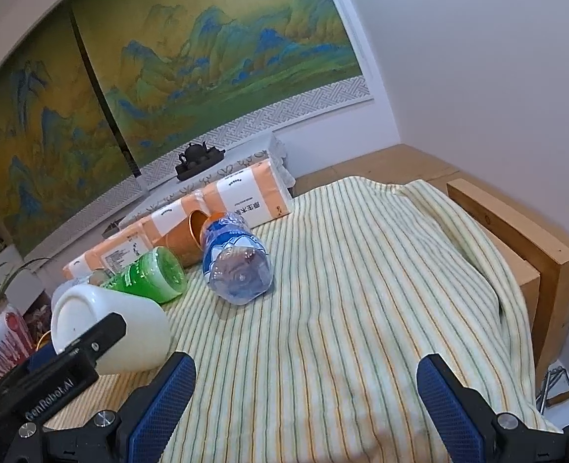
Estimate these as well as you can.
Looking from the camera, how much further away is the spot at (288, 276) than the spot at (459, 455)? 25.3 centimetres
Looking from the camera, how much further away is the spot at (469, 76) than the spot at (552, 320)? 58.8 centimetres
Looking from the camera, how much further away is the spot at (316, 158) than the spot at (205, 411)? 165.2 centimetres
